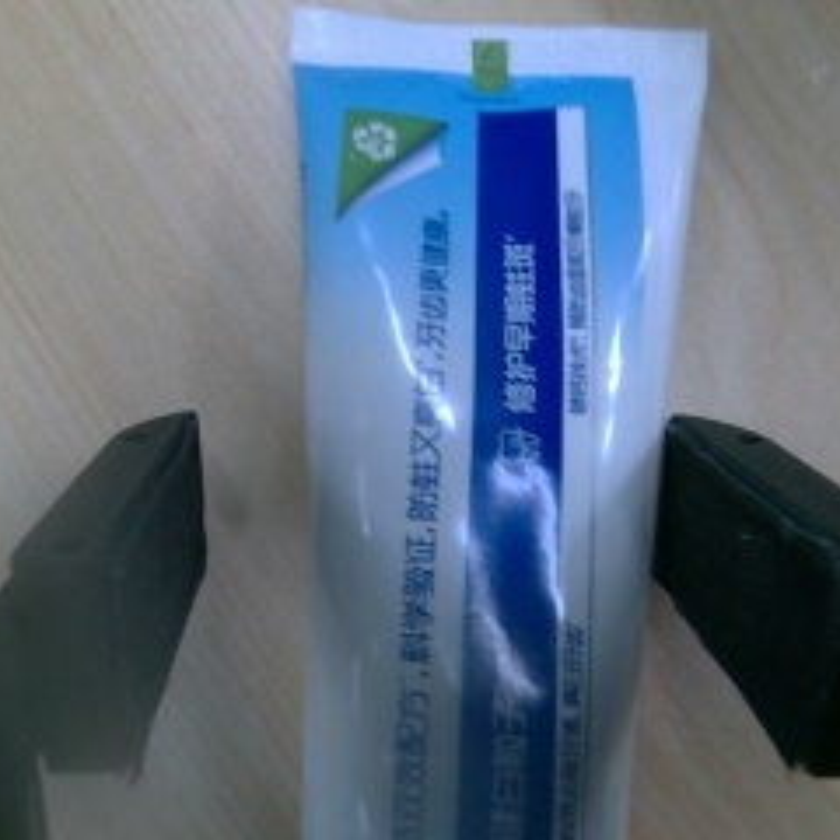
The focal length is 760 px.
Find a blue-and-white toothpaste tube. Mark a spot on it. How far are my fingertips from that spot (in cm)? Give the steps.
Where the fingertips would meet: pixel (423, 463), depth ≈ 11.2 cm
Blue-and-white toothpaste tube: pixel (502, 141), depth ≈ 10.3 cm
Forward = object depth − fingertip depth = 10.3 − 11.2 = -0.9 cm
Right of the fingertips ≈ 1.0 cm
Down from the fingertips ≈ -4.4 cm
Distance = √(forward² + right² + down²) = √((-0.9)² + 1.0² + (-4.4)²) = 4.6 cm
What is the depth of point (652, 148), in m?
0.104
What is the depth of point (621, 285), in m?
0.099
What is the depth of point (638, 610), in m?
0.084
